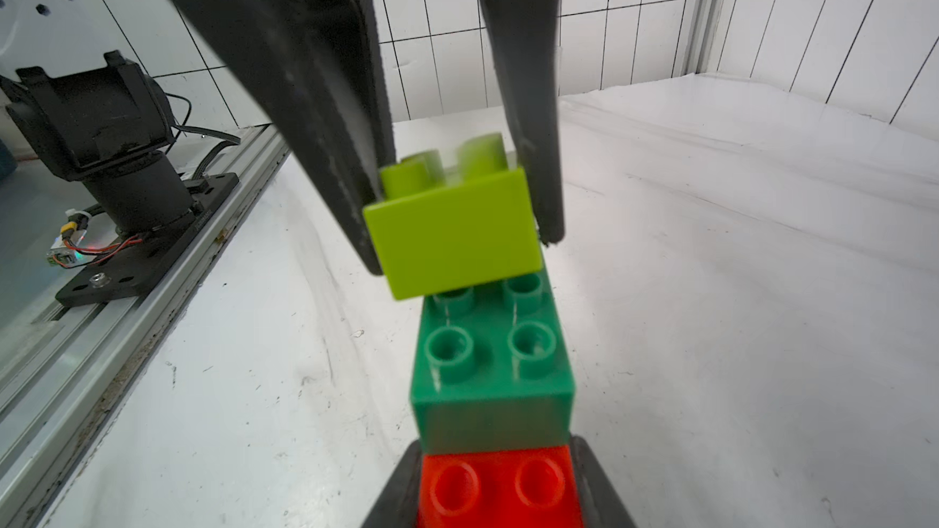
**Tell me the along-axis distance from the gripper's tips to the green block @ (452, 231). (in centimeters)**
0.5 cm

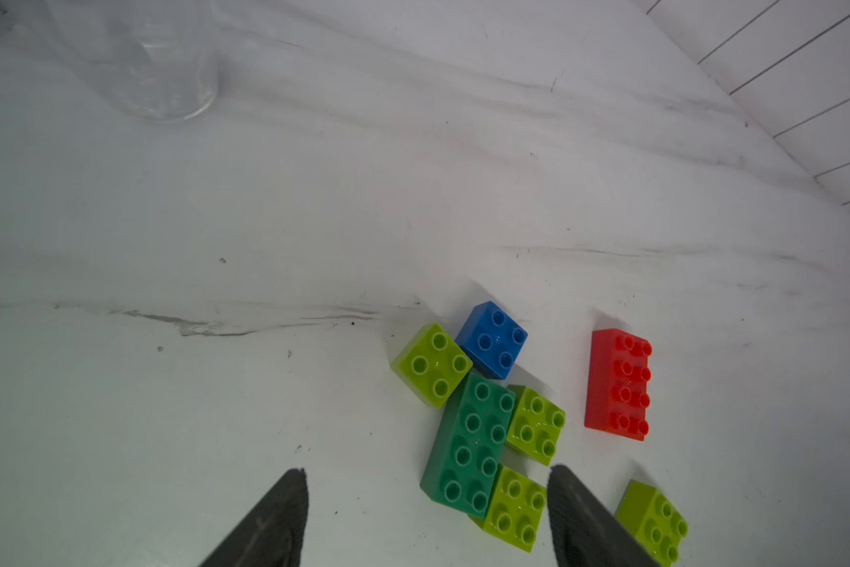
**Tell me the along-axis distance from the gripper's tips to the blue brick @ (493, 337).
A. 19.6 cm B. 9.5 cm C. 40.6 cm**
B

